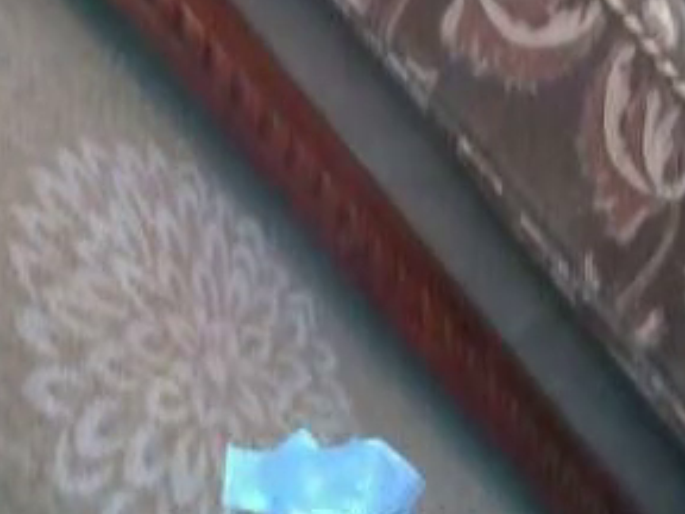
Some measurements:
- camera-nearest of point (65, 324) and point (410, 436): point (65, 324)
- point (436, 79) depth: 71.8 centimeters
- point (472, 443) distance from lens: 111.2 centimeters
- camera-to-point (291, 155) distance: 82.9 centimeters
